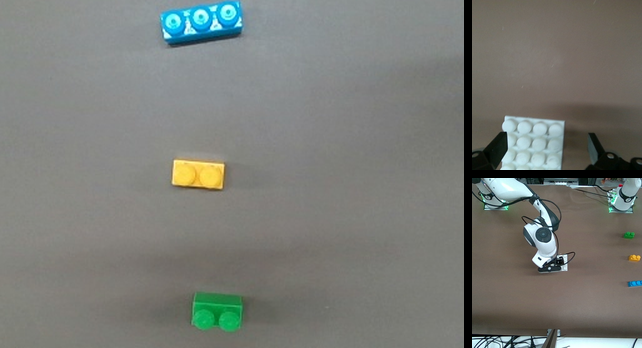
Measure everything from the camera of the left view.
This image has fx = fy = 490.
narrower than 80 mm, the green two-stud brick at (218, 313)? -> Yep
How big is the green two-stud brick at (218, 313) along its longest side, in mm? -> I'd say 64 mm.
